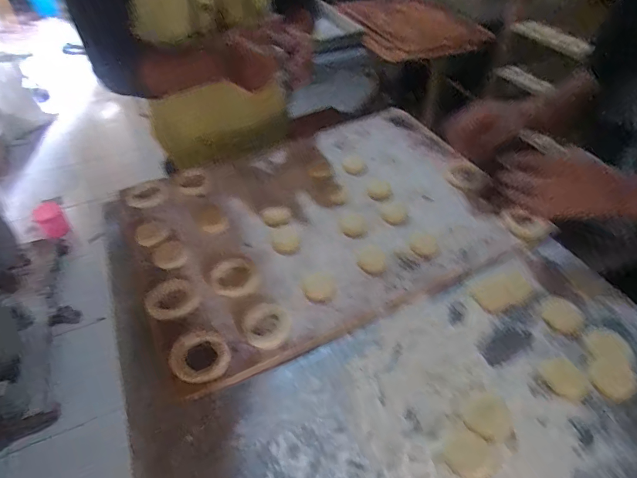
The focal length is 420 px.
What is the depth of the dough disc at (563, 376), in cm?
47.4
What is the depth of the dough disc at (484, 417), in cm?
44.0
